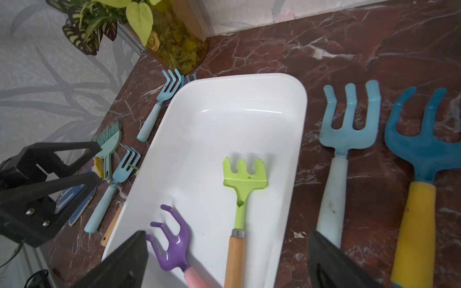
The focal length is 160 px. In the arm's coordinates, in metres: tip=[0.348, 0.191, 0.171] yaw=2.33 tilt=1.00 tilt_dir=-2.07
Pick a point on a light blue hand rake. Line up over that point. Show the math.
Light blue hand rake: at (346, 138)
Going straight down, the gripper lands at: (275, 235)
Error right in the image: about 0.111 m
Error up in the image: about 0.111 m
Image right, in the arm's axes = (cos(yaw), sin(yaw)) = (cos(2.33), sin(2.33)) = (-0.688, 0.725)
Image up, in the arm's axes = (-sin(yaw), cos(yaw)) = (-0.725, -0.688)
Move = error right * image right + error up * image up = 0.111 * (-0.688, 0.725) + 0.111 * (-0.725, -0.688) = (-0.157, 0.004) m
Goal = tip + move = (0.348, 0.191) + (-0.157, 0.004) = (0.191, 0.195) m
Distance to move = sqrt((-0.157)^2 + 0.004^2) = 0.157 m
Lined up before the move (within 0.02 m)? 0.157 >= 0.02, so no
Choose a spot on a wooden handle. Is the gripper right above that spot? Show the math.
Wooden handle: at (236, 254)
Going straight down, the gripper lands at: (275, 235)
Error right in the image: about -0.051 m
Error up in the image: about -0.022 m
Image right, in the arm's axes = (cos(yaw), sin(yaw)) = (cos(2.33), sin(2.33)) = (-0.688, 0.725)
Image up, in the arm's axes = (-sin(yaw), cos(yaw)) = (-0.725, -0.688)
Move = error right * image right + error up * image up = -0.051 * (-0.688, 0.725) + (-0.022) * (-0.725, -0.688) = (0.051, -0.022) m
Goal = tip + move = (0.348, 0.191) + (0.051, -0.022) = (0.399, 0.169) m
Distance to move = sqrt(0.051^2 + (-0.022)^2) = 0.056 m
Lined up (within 0.02 m)? 0.056 >= 0.02, so no
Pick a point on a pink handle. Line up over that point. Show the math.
Pink handle: at (191, 272)
Going straight down, the gripper lands at: (275, 235)
Error right in the image: about -0.123 m
Error up in the image: about -0.046 m
Image right, in the arm's axes = (cos(yaw), sin(yaw)) = (cos(2.33), sin(2.33)) = (-0.688, 0.725)
Image up, in the arm's axes = (-sin(yaw), cos(yaw)) = (-0.725, -0.688)
Move = error right * image right + error up * image up = -0.123 * (-0.688, 0.725) + (-0.046) * (-0.725, -0.688) = (0.118, -0.058) m
Goal = tip + move = (0.348, 0.191) + (0.118, -0.058) = (0.466, 0.133) m
Distance to move = sqrt(0.118^2 + (-0.058)^2) = 0.131 m
Lined up before the move (within 0.02 m)? 0.131 >= 0.02, so no
